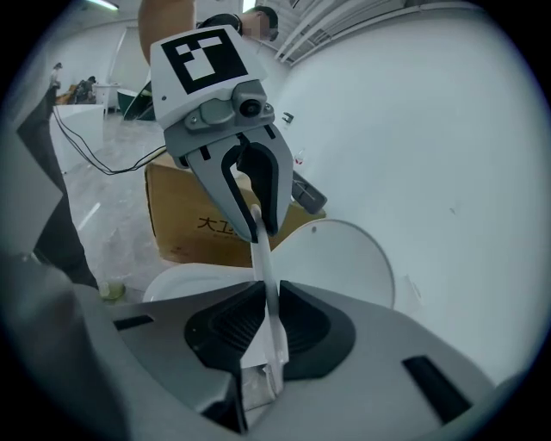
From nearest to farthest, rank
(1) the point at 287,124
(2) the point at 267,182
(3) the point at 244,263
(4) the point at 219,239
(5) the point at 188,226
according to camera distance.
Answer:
1. (2) the point at 267,182
2. (5) the point at 188,226
3. (4) the point at 219,239
4. (3) the point at 244,263
5. (1) the point at 287,124

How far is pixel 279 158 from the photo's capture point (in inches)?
4.91

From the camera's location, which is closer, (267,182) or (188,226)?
(267,182)

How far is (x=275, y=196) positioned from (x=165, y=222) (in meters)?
0.609

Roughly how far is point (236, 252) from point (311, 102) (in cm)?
154.6

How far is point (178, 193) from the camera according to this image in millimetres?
409

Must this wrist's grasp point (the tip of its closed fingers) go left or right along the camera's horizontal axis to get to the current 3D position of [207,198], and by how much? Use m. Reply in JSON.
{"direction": "left", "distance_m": 0.258}

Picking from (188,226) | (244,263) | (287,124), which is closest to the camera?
(188,226)

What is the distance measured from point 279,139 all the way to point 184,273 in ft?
1.793

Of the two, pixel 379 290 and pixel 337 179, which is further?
pixel 337 179

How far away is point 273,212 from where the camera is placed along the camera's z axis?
13.2 cm

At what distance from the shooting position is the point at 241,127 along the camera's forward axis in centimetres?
10.0

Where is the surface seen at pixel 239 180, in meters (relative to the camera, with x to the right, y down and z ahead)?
(-0.149, -0.155, 0.503)

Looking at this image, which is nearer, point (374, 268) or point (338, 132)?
point (374, 268)

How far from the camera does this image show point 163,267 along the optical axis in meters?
0.649

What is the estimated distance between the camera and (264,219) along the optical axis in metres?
0.136

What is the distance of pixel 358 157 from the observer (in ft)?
1.860

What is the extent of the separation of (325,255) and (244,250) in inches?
20.74

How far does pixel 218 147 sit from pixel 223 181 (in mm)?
30

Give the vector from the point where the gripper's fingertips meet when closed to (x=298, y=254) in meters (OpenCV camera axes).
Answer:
(0.069, 0.050, 0.258)

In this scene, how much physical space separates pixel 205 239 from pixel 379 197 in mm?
821

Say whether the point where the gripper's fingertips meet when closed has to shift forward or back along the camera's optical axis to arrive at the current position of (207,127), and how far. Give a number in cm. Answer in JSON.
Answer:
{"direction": "back", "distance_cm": 2.4}

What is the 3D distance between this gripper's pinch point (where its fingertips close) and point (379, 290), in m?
0.212

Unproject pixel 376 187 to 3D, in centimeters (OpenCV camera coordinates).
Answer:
(43.0, -13.5, 47.3)

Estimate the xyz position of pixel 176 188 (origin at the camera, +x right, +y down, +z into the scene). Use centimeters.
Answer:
(-36.0, -10.9, 39.2)

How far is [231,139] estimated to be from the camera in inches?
3.96

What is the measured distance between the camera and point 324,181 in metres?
0.752
